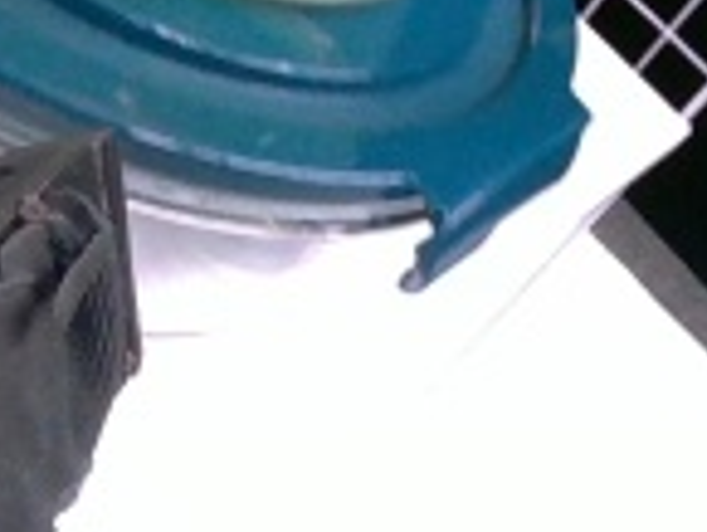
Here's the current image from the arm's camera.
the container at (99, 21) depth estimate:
0.15m
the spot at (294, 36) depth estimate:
0.16m
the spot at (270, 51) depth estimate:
0.16m
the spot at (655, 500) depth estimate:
0.51m
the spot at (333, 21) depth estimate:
0.17m
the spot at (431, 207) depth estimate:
0.16m
